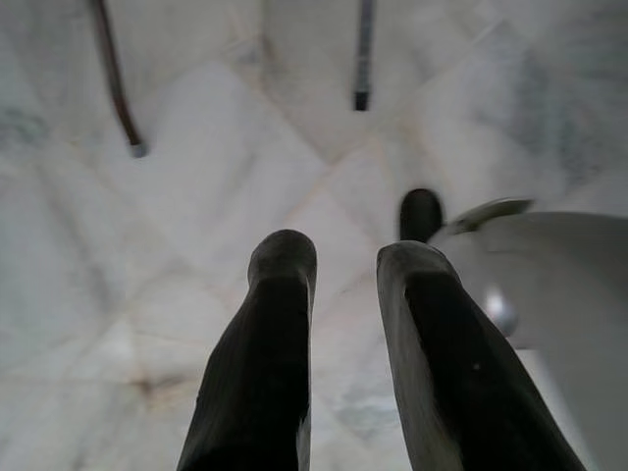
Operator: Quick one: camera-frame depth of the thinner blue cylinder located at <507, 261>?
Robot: I can't find the thinner blue cylinder in this picture.
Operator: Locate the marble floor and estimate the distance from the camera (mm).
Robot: <196, 195>, 655 mm
